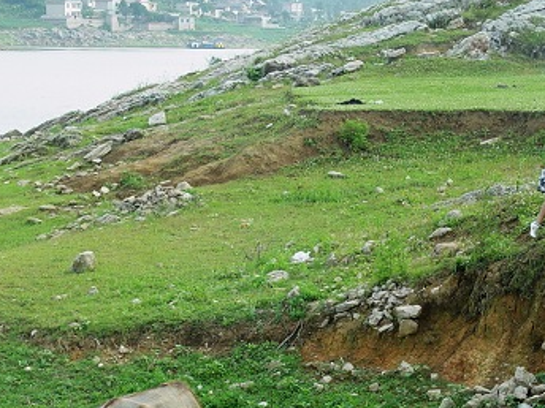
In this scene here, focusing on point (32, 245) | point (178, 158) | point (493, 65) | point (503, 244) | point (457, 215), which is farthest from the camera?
point (493, 65)

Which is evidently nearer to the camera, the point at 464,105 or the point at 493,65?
the point at 464,105

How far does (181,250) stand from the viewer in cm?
2039

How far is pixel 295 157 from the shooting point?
87.7 feet

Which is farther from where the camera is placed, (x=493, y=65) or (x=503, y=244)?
(x=493, y=65)

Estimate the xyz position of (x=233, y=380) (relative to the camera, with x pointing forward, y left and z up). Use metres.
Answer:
(14.27, 0.55, -2.49)

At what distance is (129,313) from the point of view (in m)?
16.5

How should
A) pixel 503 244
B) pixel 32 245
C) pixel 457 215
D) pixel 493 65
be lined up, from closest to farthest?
pixel 503 244, pixel 457 215, pixel 32 245, pixel 493 65

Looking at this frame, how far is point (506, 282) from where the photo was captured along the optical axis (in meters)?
13.1

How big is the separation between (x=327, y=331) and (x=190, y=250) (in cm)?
622

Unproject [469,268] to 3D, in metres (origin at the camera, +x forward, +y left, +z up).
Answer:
(13.69, -2.65, -0.86)

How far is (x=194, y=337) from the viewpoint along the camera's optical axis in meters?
15.6

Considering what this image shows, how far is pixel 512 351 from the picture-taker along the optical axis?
41.3 feet

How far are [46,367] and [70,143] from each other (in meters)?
21.1

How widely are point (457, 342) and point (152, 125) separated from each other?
22.5 metres

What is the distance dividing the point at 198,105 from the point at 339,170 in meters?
12.6

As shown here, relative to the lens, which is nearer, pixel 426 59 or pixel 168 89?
pixel 426 59

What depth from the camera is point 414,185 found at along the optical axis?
74.0 ft

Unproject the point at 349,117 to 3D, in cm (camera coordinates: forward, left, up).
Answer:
(2713, -203, 227)

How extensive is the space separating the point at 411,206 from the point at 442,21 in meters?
22.3

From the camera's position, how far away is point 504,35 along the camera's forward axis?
121 feet

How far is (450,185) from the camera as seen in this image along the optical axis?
2181 centimetres

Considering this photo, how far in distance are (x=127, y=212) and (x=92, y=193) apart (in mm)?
3444
